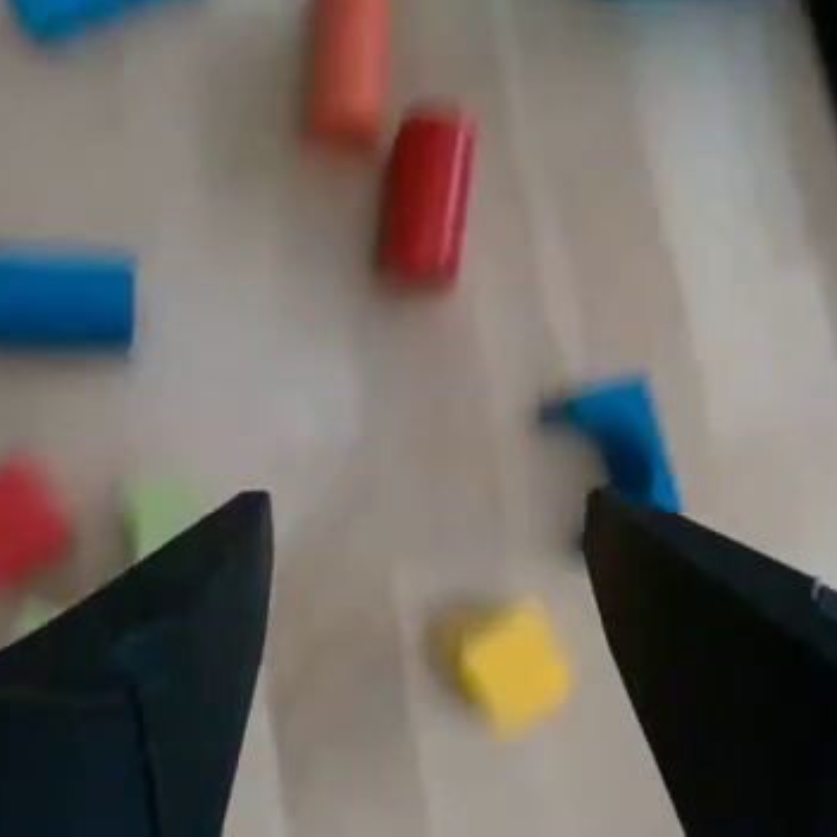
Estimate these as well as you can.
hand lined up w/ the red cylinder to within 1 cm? no
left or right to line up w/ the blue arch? right
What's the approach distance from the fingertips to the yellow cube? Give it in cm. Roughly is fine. approximately 11 cm
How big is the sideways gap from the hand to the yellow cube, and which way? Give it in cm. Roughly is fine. 4 cm right
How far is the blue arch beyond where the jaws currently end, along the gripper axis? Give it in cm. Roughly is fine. approximately 16 cm
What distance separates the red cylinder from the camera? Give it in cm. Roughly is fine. approximately 28 cm
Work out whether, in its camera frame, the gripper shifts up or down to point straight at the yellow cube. down
